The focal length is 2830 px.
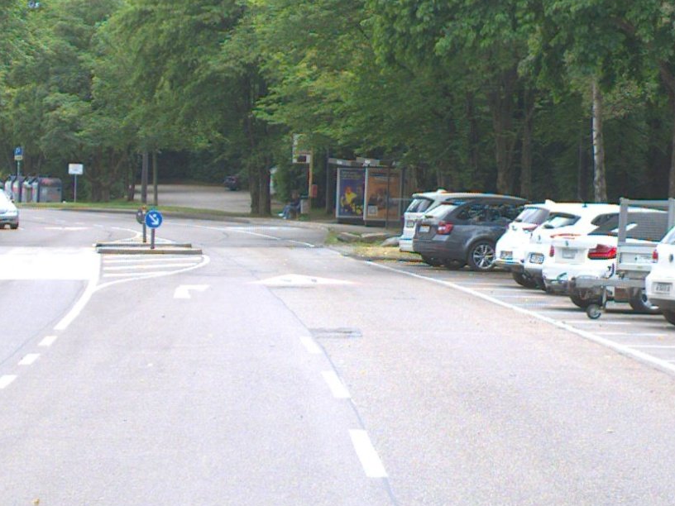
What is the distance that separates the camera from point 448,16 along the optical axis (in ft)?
178

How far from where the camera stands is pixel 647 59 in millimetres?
63021

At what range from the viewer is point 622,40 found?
53255mm

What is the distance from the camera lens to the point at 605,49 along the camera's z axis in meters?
53.3

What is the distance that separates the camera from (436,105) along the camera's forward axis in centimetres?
7686

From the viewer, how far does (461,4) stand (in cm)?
5419

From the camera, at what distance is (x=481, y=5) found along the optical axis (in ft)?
189

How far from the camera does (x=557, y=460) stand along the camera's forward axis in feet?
55.2
